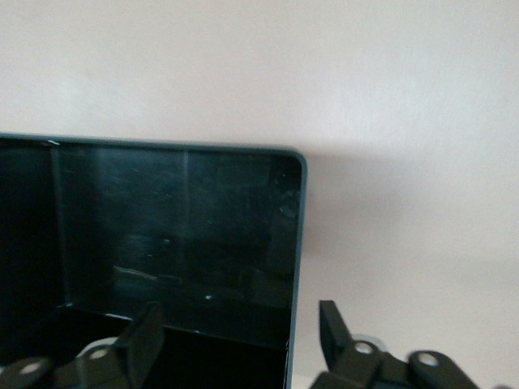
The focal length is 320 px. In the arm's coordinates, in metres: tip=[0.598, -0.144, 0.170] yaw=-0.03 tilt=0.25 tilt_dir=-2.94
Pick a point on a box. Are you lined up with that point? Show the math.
Box: at (114, 227)
Where the gripper would land: (290, 223)
Gap right in the image ≈ -0.216 m
Gap up in the image ≈ -0.014 m
Image right, in the arm's axes = (cos(yaw), sin(yaw)) = (cos(-0.03), sin(-0.03)) = (1.000, -0.030)
Image up, in the arm's axes = (-sin(yaw), cos(yaw)) = (0.030, 1.000)
Move = gap right × image right + gap up × image up = -0.216 × (1.000, -0.030) + (-0.014) × (0.030, 1.000) = (-0.216, -0.008) m
Target = tip + move = (0.598, -0.144) + (-0.216, -0.008) = (0.382, -0.152) m
Length of the move = √((-0.216)² + (-0.008)²) = 0.216 m
Lined up (within 0.02 m)? 0.216 ≥ 0.02, so no
